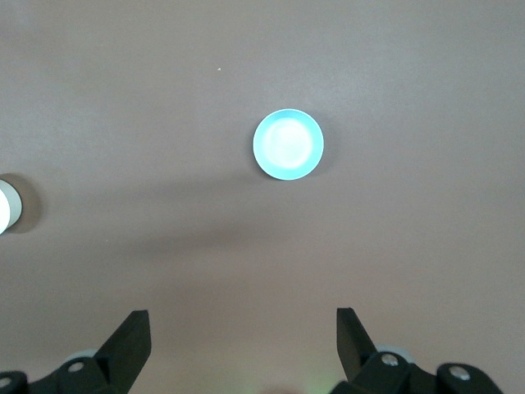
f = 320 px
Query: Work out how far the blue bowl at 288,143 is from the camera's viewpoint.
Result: 58.4 centimeters.
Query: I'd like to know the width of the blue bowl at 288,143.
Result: 12.8 centimeters.
